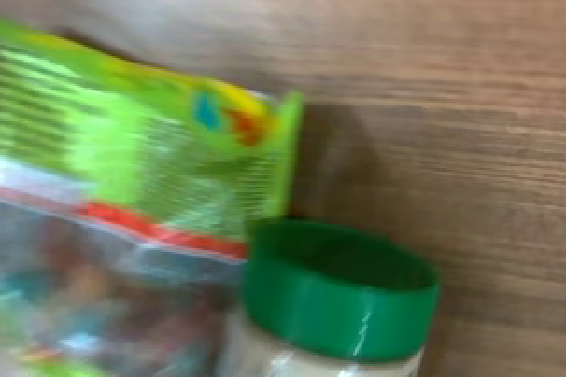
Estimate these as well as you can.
Question: Is pulling the green packet at (129, 170) to the left in the photo a way to move it away from the green lid?
Answer: yes

Question: After spinning the image a half circle, would the green packet at (129, 170) lie right or left of centre?
Answer: right

